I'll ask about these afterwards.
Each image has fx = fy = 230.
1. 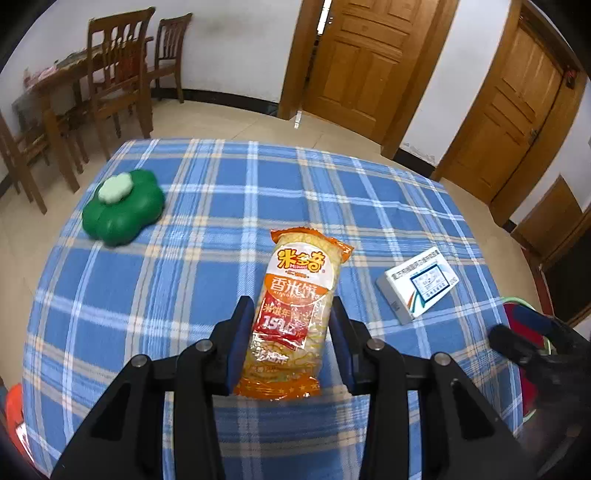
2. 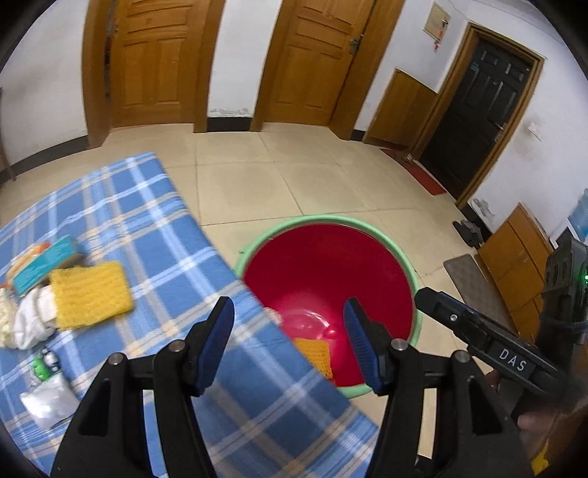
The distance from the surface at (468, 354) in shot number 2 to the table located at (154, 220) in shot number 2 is 28.6 centimeters.
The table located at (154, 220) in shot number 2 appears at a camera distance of 22.3 centimeters.
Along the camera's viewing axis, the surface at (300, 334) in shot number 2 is 45.4 centimeters out.
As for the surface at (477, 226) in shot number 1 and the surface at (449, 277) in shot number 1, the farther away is the surface at (477, 226) in shot number 1.
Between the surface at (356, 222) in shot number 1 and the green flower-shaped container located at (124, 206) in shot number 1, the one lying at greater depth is the surface at (356, 222) in shot number 1.
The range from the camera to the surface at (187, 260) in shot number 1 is 17.5 centimeters.
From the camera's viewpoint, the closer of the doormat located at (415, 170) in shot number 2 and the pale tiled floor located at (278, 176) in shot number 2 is the pale tiled floor.
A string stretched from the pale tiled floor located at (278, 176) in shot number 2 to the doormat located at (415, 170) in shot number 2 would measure 167.4 centimeters.
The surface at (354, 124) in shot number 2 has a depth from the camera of 189.3 centimeters.
